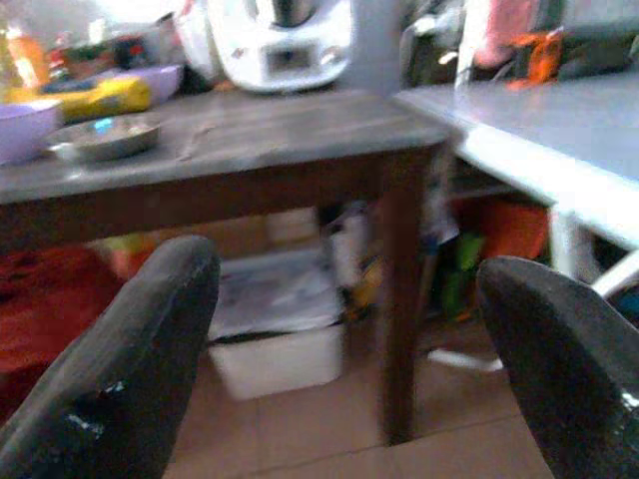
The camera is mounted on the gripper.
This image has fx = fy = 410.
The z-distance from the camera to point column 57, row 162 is 54 cm.
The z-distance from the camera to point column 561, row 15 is 84 cm.
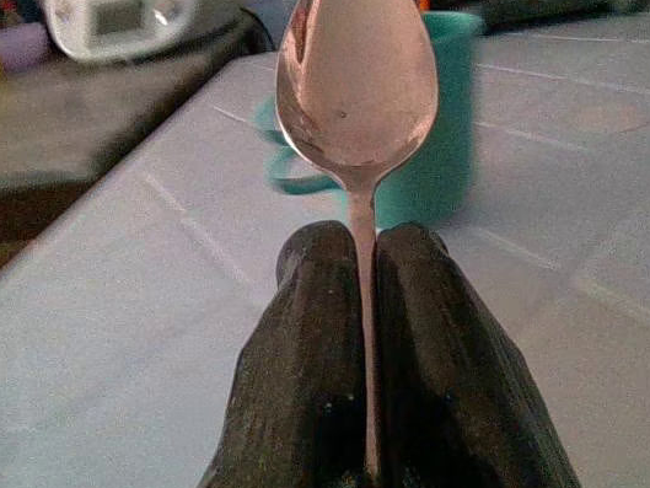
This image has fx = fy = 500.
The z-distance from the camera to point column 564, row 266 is 20 cm.
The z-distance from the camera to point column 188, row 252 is 26 cm.
